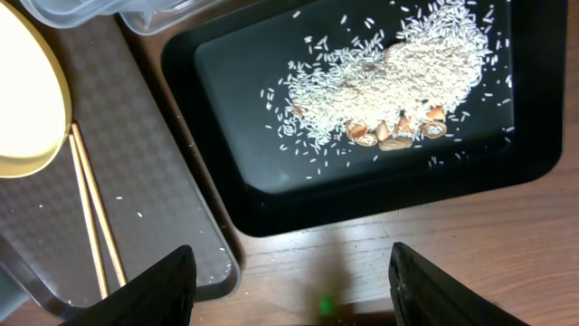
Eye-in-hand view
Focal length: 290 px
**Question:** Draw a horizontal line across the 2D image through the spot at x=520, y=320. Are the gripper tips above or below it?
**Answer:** above

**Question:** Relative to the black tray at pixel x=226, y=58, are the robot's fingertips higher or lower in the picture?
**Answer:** lower

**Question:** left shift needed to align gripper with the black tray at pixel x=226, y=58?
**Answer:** yes

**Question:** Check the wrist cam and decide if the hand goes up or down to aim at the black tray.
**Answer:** up

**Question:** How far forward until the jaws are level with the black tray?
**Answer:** 194 millimetres

